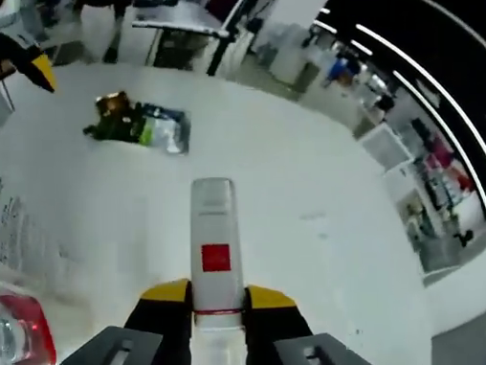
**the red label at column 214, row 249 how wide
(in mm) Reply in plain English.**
Edge to edge, the red label at column 214, row 249 spans 14 mm.

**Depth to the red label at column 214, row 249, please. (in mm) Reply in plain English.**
The photo places the red label at column 214, row 249 at a depth of 104 mm.

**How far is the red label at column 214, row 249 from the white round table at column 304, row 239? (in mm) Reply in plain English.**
The 3D distance between the red label at column 214, row 249 and the white round table at column 304, row 239 comes to 253 mm.

